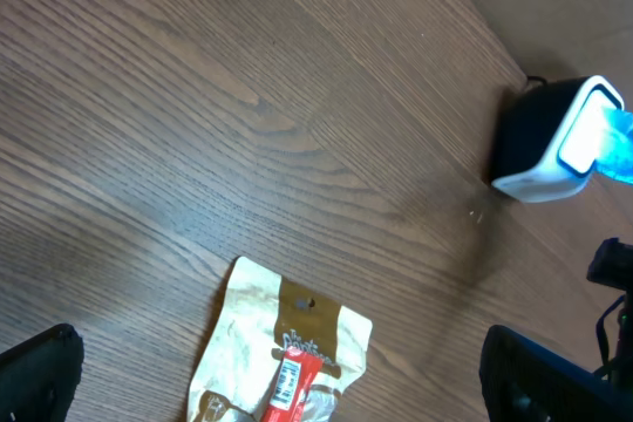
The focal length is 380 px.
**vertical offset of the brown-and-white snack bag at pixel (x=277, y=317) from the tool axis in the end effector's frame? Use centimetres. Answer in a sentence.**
Shift 12.6 centimeters down.

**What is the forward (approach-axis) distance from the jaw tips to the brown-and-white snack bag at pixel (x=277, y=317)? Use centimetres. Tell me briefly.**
15.3 centimeters along the approach axis.

